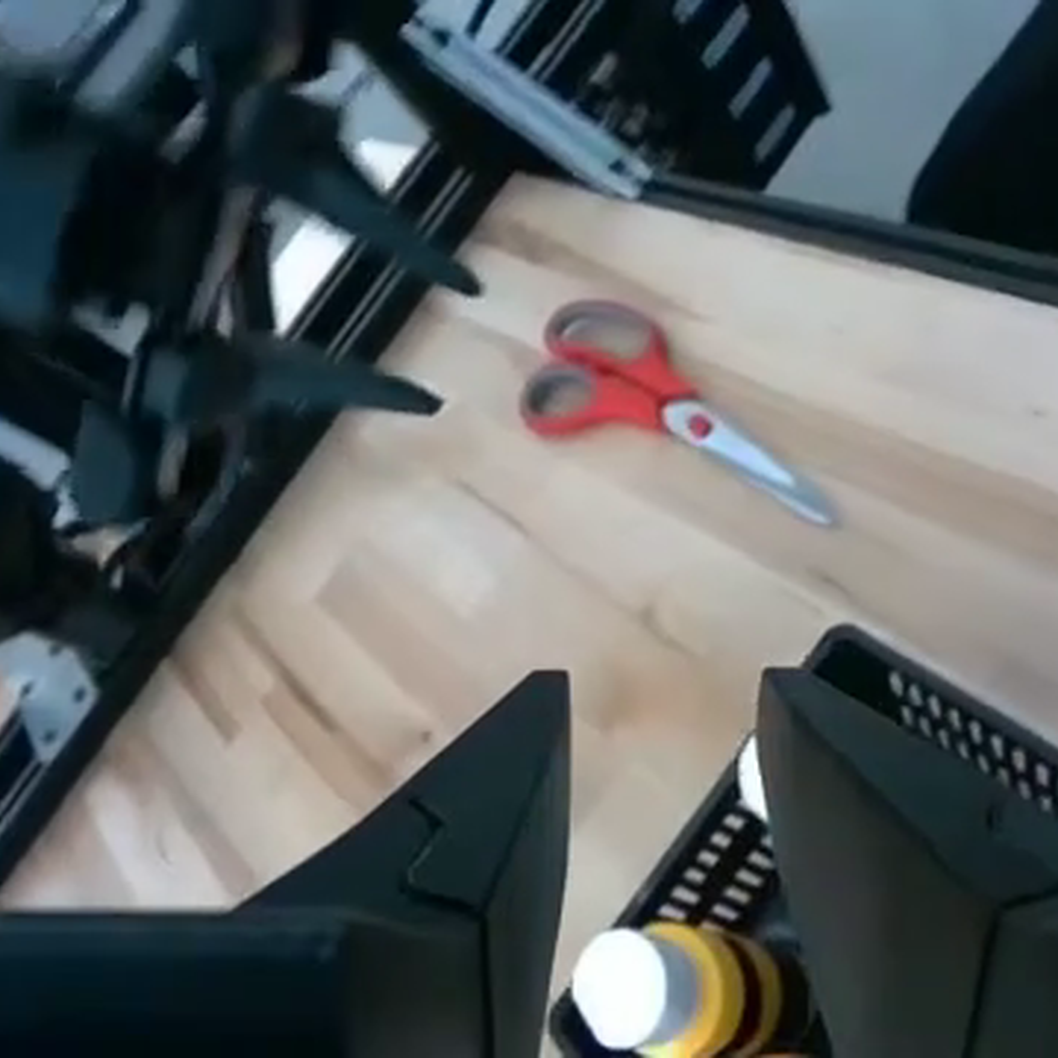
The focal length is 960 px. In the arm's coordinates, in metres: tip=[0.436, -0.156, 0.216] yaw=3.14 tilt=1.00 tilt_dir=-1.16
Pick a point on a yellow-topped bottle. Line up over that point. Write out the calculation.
Yellow-topped bottle: at (659, 994)
Going straight down, the gripper lands at: (1029, 939)
Error right in the image ≈ -0.070 m
Error up in the image ≈ -0.019 m
Image right, in the arm's axes = (cos(yaw), sin(yaw)) = (cos(3.14), sin(3.14)) = (-1.000, 0.002)
Image up, in the arm's axes = (-sin(yaw), cos(yaw)) = (-0.002, -1.000)
Move = error right × image right + error up × image up = -0.070 × (-1.000, 0.002) + (-0.019) × (-0.002, -1.000) = (0.070, 0.019) m
Target = tip + move = (0.436, -0.156) + (0.070, 0.019) = (0.506, -0.137) m
Length of the move = √(0.070² + 0.019²) = 0.073 m
Lined up to begin with (within 0.02 m)? 0.073 ≥ 0.02, so no
